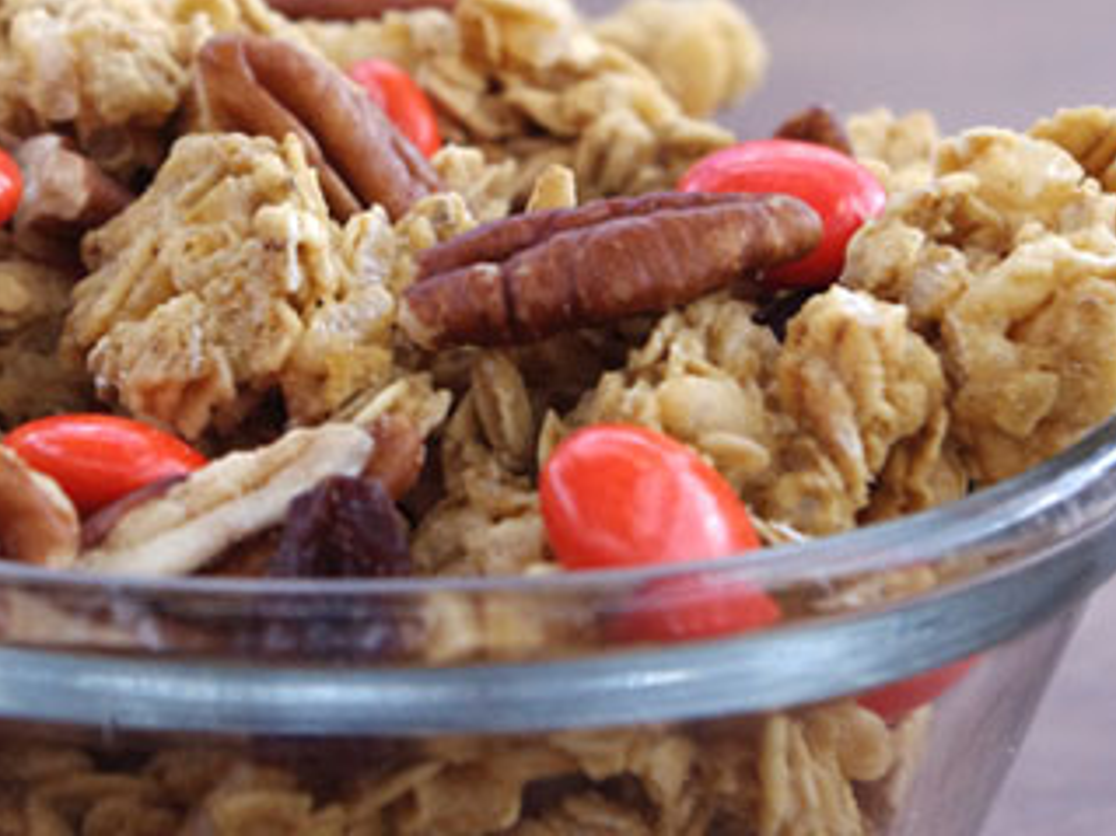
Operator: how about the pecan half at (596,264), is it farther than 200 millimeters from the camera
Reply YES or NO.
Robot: YES
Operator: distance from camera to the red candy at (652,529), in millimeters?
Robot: 256 millimeters
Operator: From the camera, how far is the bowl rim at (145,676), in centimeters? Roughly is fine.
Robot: 25 centimeters
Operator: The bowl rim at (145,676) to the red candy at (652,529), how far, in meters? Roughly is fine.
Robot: 0.03 meters
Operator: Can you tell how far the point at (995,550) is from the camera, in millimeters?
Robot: 260 millimeters
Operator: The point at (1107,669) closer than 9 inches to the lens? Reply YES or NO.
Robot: NO
